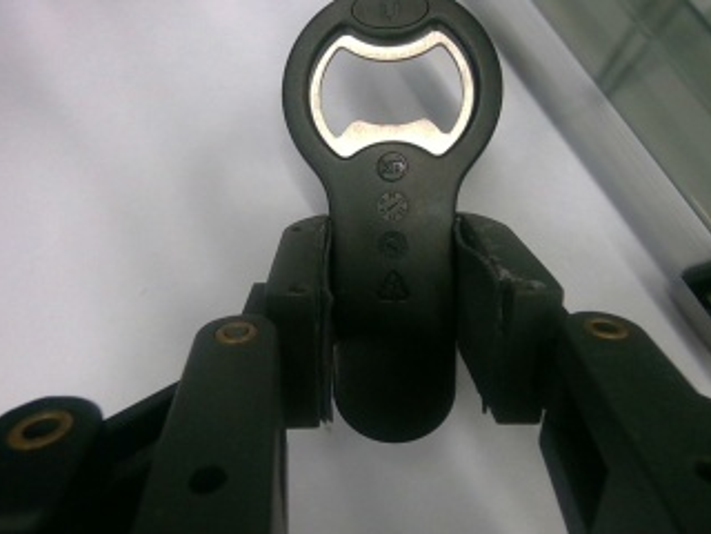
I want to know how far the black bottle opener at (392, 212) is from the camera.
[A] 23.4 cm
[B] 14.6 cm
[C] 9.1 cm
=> C
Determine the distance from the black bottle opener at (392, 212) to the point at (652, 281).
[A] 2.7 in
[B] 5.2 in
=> A
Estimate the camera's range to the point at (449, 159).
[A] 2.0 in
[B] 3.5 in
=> B
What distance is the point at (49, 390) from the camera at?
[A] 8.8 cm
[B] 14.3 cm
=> B
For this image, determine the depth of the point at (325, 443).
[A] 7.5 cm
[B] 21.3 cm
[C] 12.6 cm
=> C
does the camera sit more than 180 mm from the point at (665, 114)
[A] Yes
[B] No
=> B
